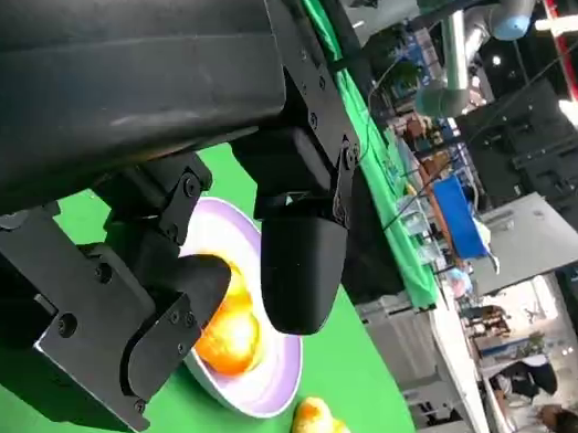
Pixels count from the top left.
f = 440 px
Does point (x=523, y=93) or point (x=539, y=294) sit farther from the camera? Tell me briefly.
Of point (x=523, y=93) and point (x=539, y=294), the one sitting further away is point (x=539, y=294).
Does point (x=567, y=359) or point (x=503, y=50) sit farther from the camera? Tell me briefly.
Of point (x=567, y=359) and point (x=503, y=50), the one sitting further away is point (x=503, y=50).
Does point (x=560, y=84) or point (x=515, y=135) sit farther from the camera? Tell me briefly.
Of point (x=560, y=84) and point (x=515, y=135), the one sitting further away is point (x=560, y=84).
